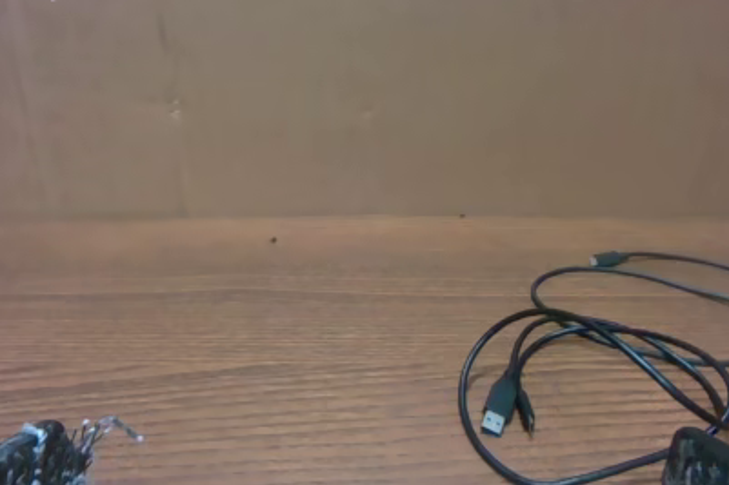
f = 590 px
- Tell me how much farther the gripper must advance to line up with the plug at (504, 393). (Unit: cm) No need to be exact.
- 23 cm or so.
- How big is the sideways gap from the hand to the plug at (504, 393), and which way? (Unit: cm) No need to be exact.
- 8 cm to the right to line up with the plug at (504, 393).
